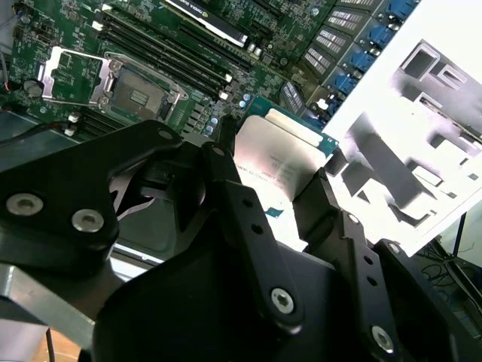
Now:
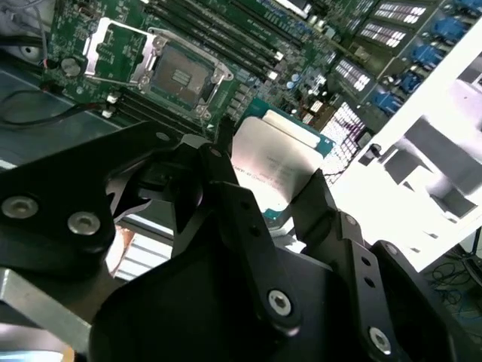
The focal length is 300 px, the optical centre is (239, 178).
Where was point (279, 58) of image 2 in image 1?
[228, 80]
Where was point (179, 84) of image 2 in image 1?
[137, 104]
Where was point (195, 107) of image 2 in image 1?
hidden
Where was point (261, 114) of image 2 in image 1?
moved
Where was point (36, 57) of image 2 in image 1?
[0, 78]
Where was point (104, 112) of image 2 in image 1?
[66, 131]
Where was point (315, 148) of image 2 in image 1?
moved
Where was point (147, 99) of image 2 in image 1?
[108, 117]
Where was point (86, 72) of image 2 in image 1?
[43, 96]
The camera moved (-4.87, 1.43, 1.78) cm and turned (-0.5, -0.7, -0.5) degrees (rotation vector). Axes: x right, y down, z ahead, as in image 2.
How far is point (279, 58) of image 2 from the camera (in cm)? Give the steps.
In image 1: (228, 80)
Lens distortion: small
Without the rotation = (228, 80) rotated by (0.5, 0.7, 0.5) degrees = (233, 77)
Parallax in x = 233 - 279 = -46 px
Pixels from centre = 233 - 239 = -6 px
Depth = (focal length * move right - pixels from centre * move ahead) / parallax = (300 * (-4.87) - (-6) * 1.78) / (-46) = (-1461 - (-10.68)) / (-46) = -1450.32 / (-46) = 31.5 cm
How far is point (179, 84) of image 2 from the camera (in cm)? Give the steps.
In image 1: (137, 104)
Lens distortion: small
Without the rotation = (137, 104) rotated by (0.5, 0.7, 0.5) degrees = (142, 101)
Parallax in x = 142 - 179 = -37 px
Pixels from centre = 142 - 239 = -97 px
Depth = (focal length * move right - pixels from centre * move ahead) / parallax = (300 * (-4.87) - (-97) * 1.78) / (-37) = (-1461 - (-172.66)) / (-37) = -1288.34 / (-37) = 34.8 cm
